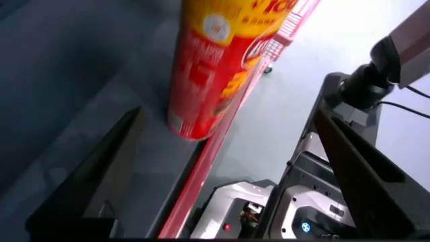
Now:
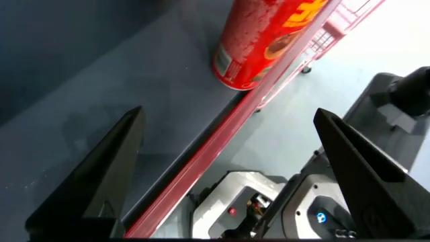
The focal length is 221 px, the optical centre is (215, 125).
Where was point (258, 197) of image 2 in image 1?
[249, 205]
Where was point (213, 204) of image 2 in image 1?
[207, 225]
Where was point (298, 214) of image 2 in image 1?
[284, 231]
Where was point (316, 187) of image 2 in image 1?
[295, 199]
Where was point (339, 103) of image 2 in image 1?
[304, 95]
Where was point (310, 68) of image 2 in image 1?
[270, 68]
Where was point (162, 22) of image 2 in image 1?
[110, 89]
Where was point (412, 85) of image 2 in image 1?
[356, 82]
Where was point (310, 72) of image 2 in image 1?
[271, 71]
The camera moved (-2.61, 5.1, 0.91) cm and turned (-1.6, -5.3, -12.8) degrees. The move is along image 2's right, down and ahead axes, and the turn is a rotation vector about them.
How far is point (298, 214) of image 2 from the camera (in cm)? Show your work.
Match in image 1: (284, 231)
Lens distortion: small
Without the rotation = (284, 231) rotated by (1.6, 5.3, 12.8) degrees = (281, 241)
Parallax in y = 241 - 214 = 27 px
Pixels from centre = 241 - 125 = 116 px
Depth = (focal length × move down - pixels from centre × move ahead) / parallax = (221 × 5.1 - 116 × 0.91) / 27 = (1127.1 - 105.56) / 27 = 1021.54 / 27 = 37.8 cm
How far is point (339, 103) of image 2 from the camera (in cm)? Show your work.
Match in image 1: (304, 95)
Lens distortion: small
Without the rotation = (304, 95) rotated by (1.6, 5.3, 12.8) degrees = (334, 111)
Parallax in y = 111 - 103 = 8 px, too small to triangulate
Depth ≈ 151.0 cm
